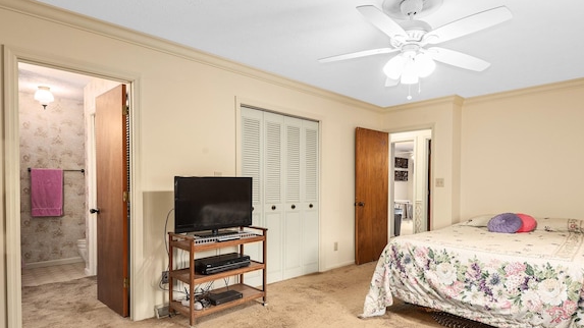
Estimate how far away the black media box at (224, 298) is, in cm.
306.2
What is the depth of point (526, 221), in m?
3.65
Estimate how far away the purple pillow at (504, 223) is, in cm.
366.8
